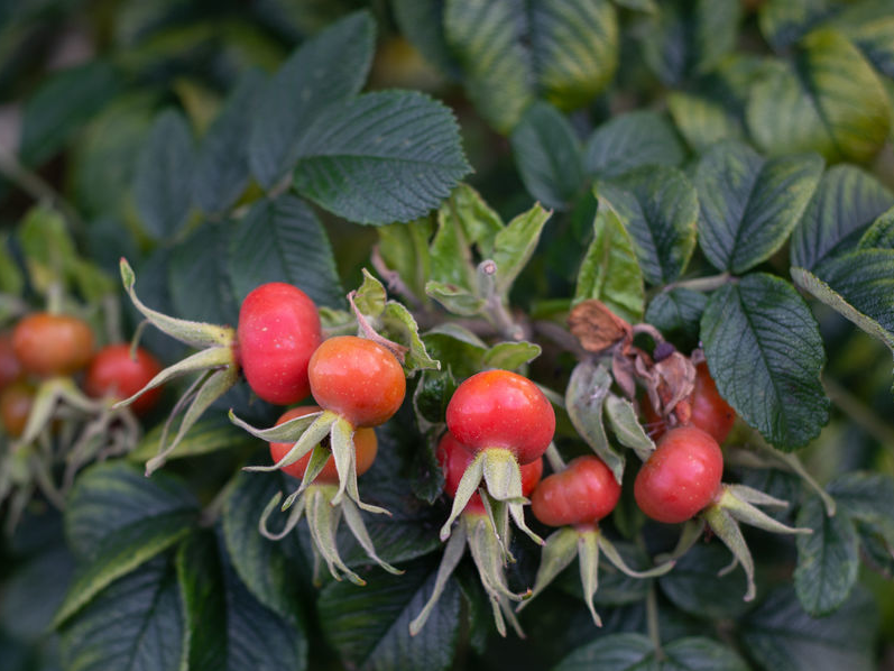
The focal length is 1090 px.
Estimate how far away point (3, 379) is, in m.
0.24
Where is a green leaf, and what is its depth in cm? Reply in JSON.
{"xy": [130, 663], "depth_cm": 21.5}
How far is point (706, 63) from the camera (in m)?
0.25
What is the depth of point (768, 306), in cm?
19.0
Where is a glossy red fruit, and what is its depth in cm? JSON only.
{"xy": [277, 342], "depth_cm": 17.9}
